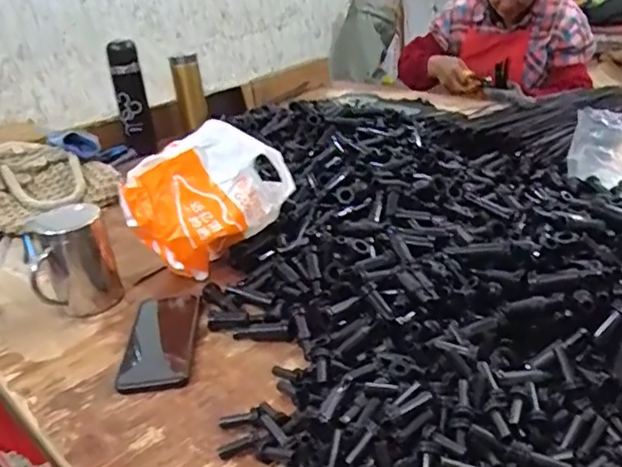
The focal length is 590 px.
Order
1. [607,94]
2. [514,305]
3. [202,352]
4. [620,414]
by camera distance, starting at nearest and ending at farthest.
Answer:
[620,414]
[514,305]
[202,352]
[607,94]

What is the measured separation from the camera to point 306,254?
0.709 meters

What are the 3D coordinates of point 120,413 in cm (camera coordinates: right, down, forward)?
(-18.3, 17.3, 56.2)

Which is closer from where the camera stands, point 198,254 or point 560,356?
point 560,356

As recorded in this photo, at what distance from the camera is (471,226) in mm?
682

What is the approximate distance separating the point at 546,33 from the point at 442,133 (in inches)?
26.11

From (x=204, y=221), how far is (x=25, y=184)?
45.8 centimetres

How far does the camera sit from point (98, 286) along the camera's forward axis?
0.762 meters

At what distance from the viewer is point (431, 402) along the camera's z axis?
475 millimetres

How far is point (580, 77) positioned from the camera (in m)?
1.501

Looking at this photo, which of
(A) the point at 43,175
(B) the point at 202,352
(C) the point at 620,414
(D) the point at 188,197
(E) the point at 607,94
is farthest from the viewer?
(E) the point at 607,94

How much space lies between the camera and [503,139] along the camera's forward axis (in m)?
0.951

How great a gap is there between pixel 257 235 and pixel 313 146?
0.837 ft

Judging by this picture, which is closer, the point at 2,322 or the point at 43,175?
the point at 2,322

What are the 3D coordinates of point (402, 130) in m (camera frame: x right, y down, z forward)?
(0.164, -0.183, 1.041)

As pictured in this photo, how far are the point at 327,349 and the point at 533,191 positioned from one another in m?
0.410

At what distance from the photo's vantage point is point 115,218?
1005 millimetres

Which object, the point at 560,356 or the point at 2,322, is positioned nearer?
the point at 560,356

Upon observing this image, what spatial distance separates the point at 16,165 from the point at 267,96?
65.5 cm

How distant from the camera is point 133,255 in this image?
83.2 centimetres

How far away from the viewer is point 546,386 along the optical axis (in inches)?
19.62

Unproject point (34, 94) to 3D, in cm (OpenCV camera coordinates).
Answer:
(-107.0, -53.9, 226.6)

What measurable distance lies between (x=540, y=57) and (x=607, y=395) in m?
1.200
